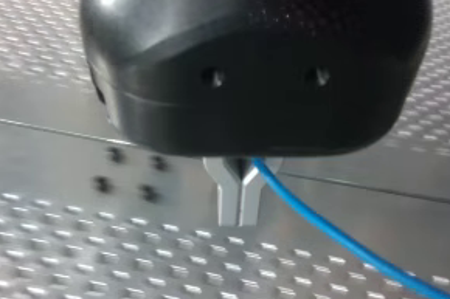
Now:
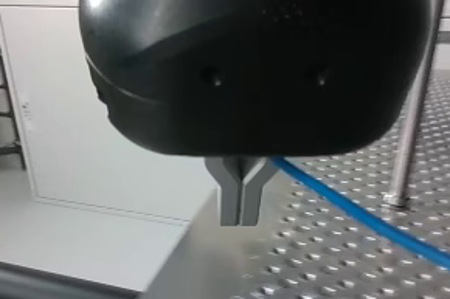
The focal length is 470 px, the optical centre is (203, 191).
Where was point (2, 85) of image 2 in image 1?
out of view
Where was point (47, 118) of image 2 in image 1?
out of view
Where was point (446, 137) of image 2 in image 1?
out of view
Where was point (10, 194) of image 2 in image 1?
out of view
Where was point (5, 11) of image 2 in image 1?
out of view
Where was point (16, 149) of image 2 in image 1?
out of view
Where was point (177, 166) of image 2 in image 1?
out of view
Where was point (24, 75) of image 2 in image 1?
out of view
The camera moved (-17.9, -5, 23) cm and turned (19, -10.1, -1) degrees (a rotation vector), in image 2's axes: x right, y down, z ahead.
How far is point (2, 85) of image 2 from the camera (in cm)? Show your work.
Match in image 1: out of view, so can't triangulate
Depth by eye ≈ 181.0 cm
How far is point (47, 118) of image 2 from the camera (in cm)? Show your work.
Match in image 1: out of view, so can't triangulate
Depth by eye ≈ 157.8 cm
